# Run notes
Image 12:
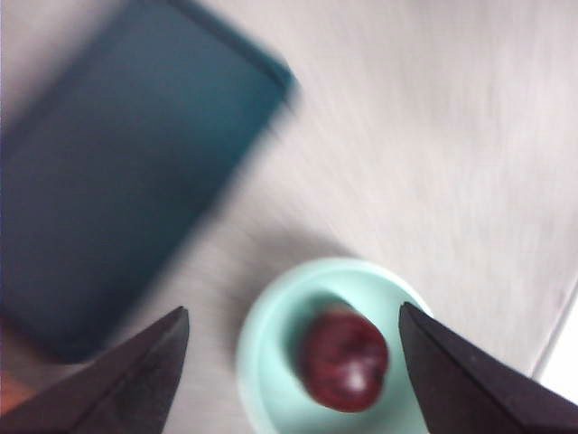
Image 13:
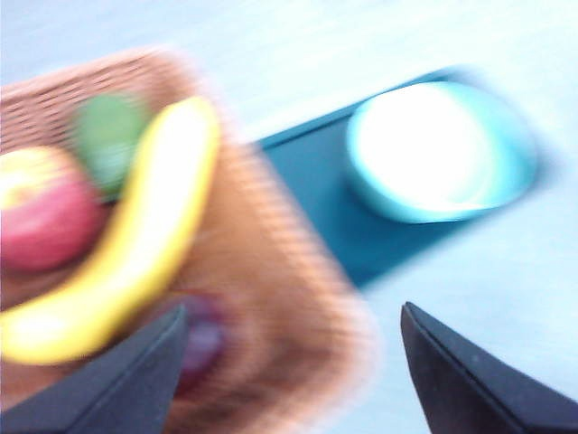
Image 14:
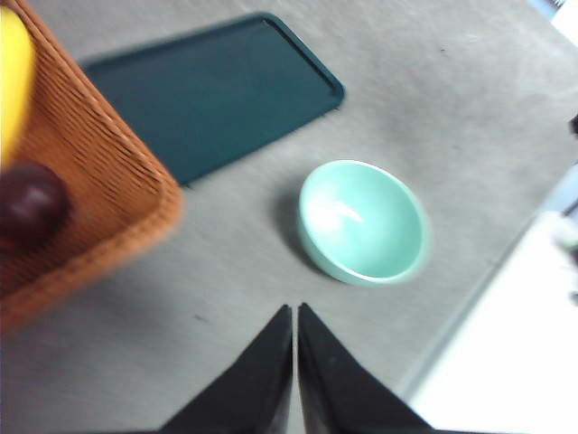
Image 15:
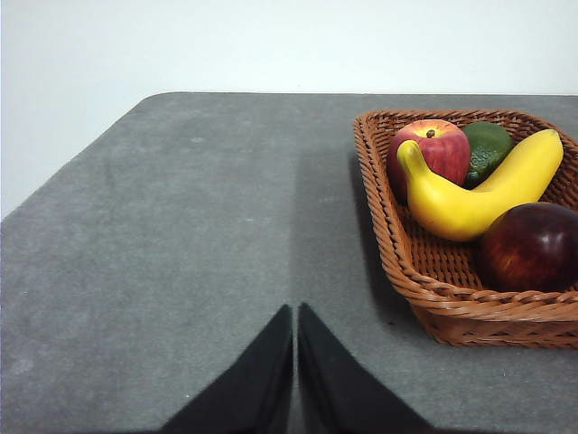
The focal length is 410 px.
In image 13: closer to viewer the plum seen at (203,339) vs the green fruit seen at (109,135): The plum
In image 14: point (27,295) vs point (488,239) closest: Point (27,295)
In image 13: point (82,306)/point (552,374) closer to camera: Point (82,306)
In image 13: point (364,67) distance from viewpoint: 44 cm
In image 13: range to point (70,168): 25 cm
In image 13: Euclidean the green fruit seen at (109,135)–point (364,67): 28 cm
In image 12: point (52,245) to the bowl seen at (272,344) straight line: 17 cm
